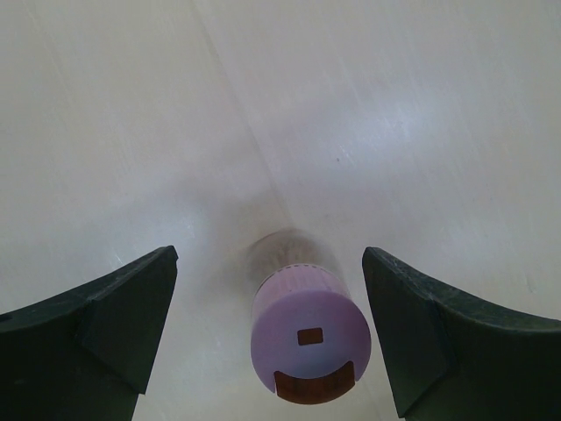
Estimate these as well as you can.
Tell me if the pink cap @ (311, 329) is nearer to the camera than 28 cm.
yes
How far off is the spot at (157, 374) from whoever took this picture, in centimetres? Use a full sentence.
Along the camera's viewing axis, the spot at (157, 374) is 23.2 cm out.
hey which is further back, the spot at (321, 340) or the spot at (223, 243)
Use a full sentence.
Of the spot at (321, 340) and the spot at (223, 243), the one with the larger depth is the spot at (223, 243).
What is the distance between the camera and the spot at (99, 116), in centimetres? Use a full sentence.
Looking through the camera, the spot at (99, 116) is about 21.6 cm away.
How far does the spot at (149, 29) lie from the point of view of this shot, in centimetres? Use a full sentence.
The camera sees the spot at (149, 29) at a depth of 21.3 cm.
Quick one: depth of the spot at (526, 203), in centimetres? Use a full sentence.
Along the camera's viewing axis, the spot at (526, 203) is 23.2 cm out.
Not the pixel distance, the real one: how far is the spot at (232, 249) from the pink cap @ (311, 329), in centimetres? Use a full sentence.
Measured in 3D, the distance from the spot at (232, 249) to the pink cap @ (311, 329) is 11.3 cm.
